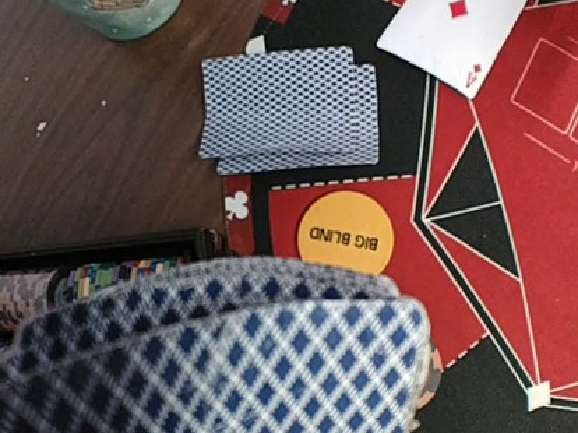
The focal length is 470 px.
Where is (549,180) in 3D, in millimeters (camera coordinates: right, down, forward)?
(135, -18, 218)

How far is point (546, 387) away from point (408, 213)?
11.7 cm

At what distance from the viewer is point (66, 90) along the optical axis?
29.4 cm

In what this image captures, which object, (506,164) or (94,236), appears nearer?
(506,164)

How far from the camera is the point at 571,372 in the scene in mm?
203

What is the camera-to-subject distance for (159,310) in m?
0.054

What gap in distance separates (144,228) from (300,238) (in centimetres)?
9.5

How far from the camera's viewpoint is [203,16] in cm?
27.7

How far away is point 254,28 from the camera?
26.4cm

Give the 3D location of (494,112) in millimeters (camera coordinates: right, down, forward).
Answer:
(109, -54, 228)

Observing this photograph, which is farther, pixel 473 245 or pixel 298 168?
pixel 298 168

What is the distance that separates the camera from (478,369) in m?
0.215

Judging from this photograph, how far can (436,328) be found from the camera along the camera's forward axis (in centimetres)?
22.2

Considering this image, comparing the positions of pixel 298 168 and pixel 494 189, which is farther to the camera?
pixel 298 168

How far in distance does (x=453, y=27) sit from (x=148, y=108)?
0.610 feet

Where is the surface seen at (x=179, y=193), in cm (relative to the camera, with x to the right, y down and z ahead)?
(-6.3, -1.3, 26.4)

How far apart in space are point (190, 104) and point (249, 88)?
4.0 centimetres

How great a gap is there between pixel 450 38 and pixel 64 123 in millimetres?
249

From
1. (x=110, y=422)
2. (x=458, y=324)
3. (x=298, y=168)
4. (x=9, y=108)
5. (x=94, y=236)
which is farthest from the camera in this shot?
(x=9, y=108)

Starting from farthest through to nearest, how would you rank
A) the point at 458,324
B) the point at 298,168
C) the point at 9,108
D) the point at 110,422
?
the point at 9,108 > the point at 298,168 > the point at 458,324 > the point at 110,422

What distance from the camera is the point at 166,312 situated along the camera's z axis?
0.054 metres

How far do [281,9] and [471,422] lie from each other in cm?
25.2

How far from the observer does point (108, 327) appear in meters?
0.049
